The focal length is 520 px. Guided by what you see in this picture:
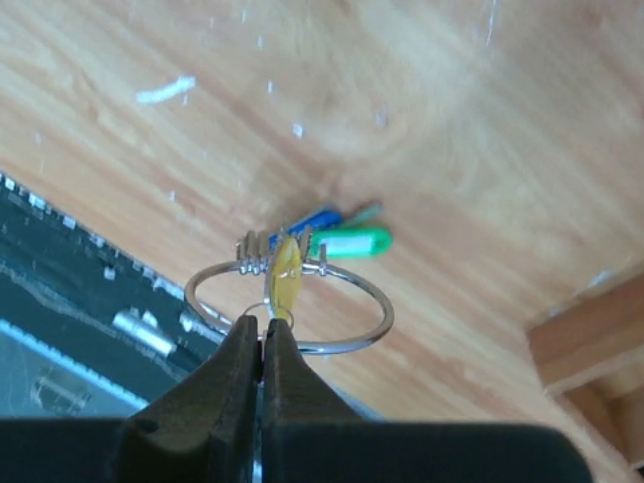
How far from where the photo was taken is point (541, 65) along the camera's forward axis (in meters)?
0.249

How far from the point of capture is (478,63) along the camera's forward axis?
251 mm

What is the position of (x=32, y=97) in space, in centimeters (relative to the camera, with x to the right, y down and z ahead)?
(-15.9, -7.9, 27.8)

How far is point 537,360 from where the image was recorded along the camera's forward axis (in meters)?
0.314

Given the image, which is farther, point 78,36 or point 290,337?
point 78,36

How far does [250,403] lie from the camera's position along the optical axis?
0.088m

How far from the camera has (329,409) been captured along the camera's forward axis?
82 mm

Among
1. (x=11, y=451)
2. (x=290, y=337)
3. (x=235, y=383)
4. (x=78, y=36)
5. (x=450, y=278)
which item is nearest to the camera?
(x=11, y=451)

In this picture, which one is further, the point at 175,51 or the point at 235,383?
the point at 175,51

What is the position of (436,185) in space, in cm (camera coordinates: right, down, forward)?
(6.1, -3.0, 28.7)

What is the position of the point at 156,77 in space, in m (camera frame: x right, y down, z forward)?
(-0.086, -0.085, 0.267)

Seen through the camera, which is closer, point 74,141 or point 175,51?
point 175,51

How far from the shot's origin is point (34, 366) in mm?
396

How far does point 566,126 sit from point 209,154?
183 mm

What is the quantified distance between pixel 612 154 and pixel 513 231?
6.0cm

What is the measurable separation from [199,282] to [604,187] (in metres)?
0.239

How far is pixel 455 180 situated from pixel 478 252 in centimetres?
4.9

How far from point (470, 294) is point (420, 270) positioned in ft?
0.115

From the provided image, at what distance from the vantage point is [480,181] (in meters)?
0.283

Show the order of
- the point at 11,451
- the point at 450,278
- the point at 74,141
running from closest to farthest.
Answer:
the point at 11,451 → the point at 74,141 → the point at 450,278

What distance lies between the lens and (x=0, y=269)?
0.344 m

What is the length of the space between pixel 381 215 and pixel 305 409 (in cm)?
22.4

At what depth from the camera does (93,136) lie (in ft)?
0.943
